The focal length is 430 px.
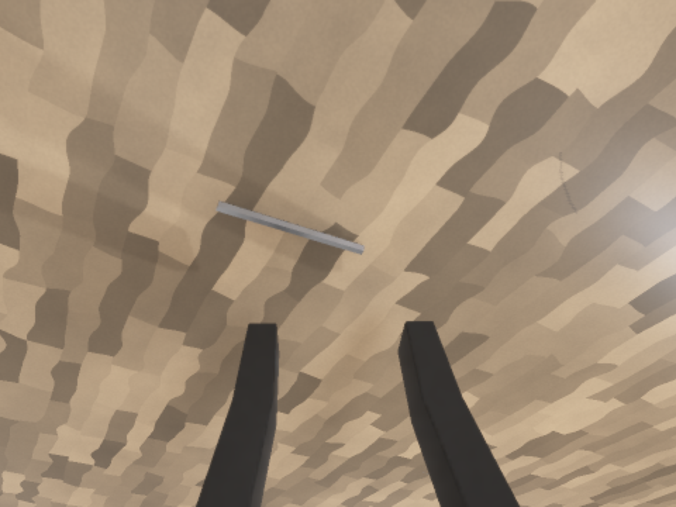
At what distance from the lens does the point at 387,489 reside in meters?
0.252

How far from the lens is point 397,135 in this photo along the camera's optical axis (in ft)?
0.350

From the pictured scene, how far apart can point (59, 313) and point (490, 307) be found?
0.485 feet

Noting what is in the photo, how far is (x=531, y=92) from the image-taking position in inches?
4.01

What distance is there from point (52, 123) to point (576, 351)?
0.187 metres

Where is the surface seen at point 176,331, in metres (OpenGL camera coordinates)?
(-0.058, -0.028, -0.150)

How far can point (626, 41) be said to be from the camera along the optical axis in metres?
0.096

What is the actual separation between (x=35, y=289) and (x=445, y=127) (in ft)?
0.440

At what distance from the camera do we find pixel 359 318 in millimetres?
151

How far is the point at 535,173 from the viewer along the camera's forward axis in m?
0.116

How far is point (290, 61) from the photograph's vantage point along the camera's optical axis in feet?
0.306

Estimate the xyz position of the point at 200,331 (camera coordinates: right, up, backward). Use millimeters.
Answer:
(-50, -28, -151)

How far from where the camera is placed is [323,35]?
9.0 cm

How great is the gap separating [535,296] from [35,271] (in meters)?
0.162

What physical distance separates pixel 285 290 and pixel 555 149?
8.6cm

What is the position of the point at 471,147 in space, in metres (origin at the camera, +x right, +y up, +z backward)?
(0.033, 0.027, -0.110)

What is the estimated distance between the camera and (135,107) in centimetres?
9.7

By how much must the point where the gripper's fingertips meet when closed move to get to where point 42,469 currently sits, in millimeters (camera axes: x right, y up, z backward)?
(-159, -91, -94)

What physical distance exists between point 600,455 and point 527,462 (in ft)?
0.118
